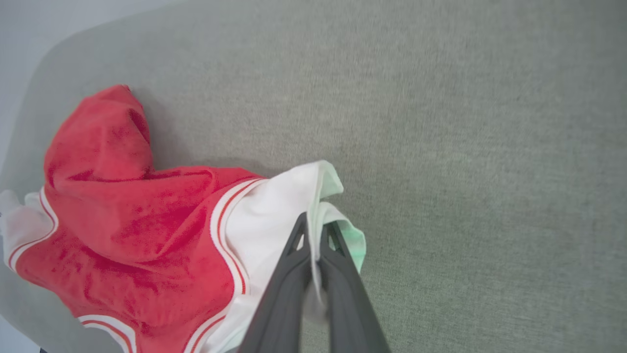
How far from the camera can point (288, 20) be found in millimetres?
230

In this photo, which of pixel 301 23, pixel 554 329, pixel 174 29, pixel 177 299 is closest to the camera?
pixel 554 329

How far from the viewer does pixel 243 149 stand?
0.205 m

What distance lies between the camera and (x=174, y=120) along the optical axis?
0.787 feet

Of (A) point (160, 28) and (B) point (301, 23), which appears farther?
(A) point (160, 28)

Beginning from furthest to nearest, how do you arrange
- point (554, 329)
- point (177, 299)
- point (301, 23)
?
1. point (301, 23)
2. point (177, 299)
3. point (554, 329)

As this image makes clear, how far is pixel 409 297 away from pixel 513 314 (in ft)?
0.185

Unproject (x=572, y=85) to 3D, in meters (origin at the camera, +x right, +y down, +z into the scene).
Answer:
(0.167, -0.058, 0.147)

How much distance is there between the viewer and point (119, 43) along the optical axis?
0.328 meters

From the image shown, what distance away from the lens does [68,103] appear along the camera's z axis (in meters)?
0.337

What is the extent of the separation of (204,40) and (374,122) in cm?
21.1

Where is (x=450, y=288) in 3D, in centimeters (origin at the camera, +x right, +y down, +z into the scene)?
(8.3, 6.9, 14.4)

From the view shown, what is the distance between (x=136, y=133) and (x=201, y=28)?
0.155 m

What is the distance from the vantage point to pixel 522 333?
5.11 inches

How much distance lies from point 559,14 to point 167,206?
30.9cm

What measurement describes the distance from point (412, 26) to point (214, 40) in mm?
195

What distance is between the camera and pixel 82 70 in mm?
348

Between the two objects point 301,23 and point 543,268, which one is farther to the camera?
point 301,23

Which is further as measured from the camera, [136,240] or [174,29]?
[174,29]

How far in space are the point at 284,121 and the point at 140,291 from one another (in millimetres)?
165

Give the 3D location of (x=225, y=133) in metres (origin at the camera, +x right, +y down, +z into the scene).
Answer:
(-0.078, -0.037, 0.215)

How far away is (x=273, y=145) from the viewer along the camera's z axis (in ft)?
0.646

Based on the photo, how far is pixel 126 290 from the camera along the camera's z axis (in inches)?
6.76
